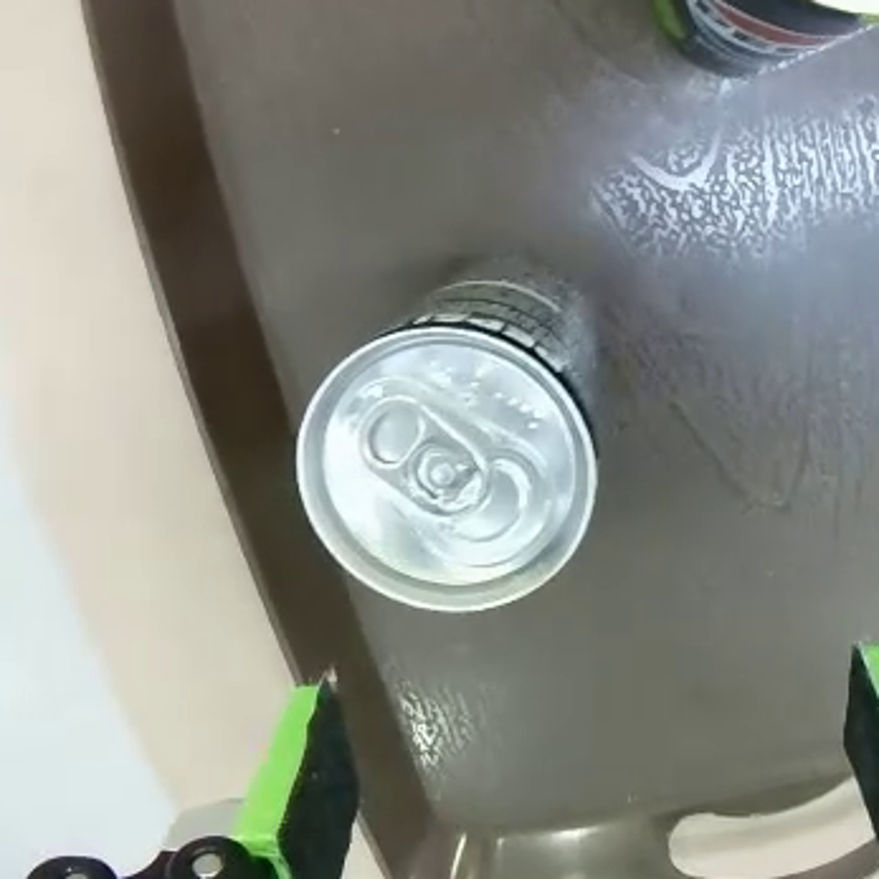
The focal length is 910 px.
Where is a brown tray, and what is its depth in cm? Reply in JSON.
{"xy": [386, 69], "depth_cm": 24.0}
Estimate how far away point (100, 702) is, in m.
0.310
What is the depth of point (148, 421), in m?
0.273
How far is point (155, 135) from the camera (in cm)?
23.2
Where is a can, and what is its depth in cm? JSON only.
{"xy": [447, 449], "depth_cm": 15.5}
